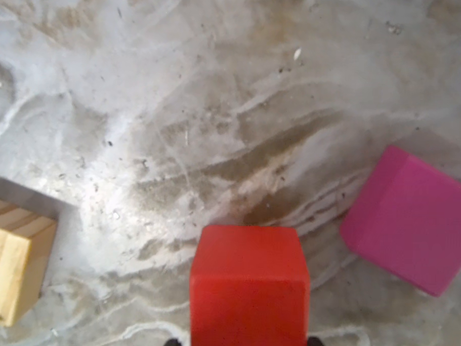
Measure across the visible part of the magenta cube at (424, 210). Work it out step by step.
Physical size: about 2.9 cm
Edge pixels: (388, 271), (446, 174)
Size in the image = sqrt((446 - 388)^2 + (271 - 174)^2) = 113 px
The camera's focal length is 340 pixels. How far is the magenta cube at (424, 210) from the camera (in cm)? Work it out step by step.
Distance from the camera = focal length * physical size / size in the image = 340 * 2.9 / 113 = 8.7 cm
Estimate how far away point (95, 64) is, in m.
0.102
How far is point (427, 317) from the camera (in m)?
0.116
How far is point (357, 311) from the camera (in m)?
0.117
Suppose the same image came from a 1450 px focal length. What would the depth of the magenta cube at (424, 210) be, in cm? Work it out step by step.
Distance from the camera = focal length * physical size / size in the image = 1450 * 2.9 / 113 = 37.2 cm
